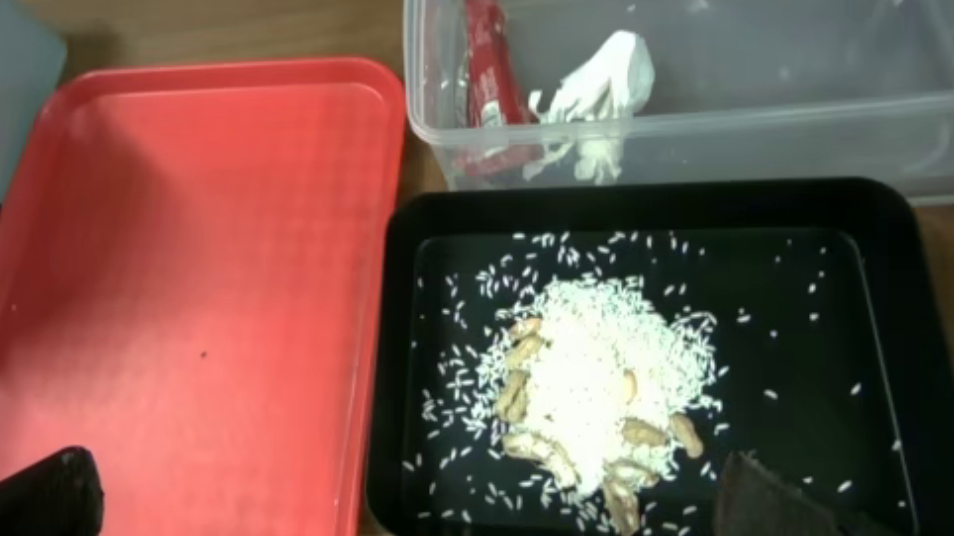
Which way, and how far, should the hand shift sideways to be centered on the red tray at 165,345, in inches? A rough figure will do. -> 6 left
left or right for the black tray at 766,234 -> right
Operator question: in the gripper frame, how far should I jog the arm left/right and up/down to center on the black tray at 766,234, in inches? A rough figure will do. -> 8 right; 3 down
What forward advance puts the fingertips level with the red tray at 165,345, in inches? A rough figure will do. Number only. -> 11
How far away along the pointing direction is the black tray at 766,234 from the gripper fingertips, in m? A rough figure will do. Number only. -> 0.26
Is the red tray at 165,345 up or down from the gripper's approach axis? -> down
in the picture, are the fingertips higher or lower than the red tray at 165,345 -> lower
